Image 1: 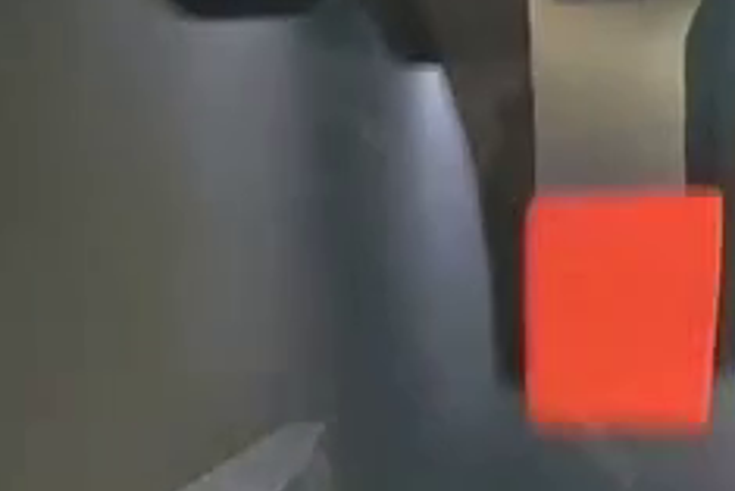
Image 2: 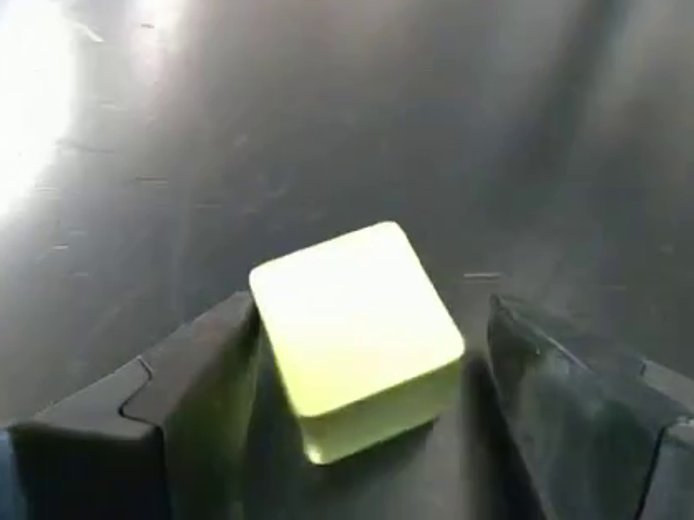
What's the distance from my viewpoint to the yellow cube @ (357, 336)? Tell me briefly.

In camera coordinates, the yellow cube @ (357, 336) has a depth of 3.7 in.

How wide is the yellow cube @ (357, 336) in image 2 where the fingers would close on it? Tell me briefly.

The width of the yellow cube @ (357, 336) in image 2 is 1.2 in.

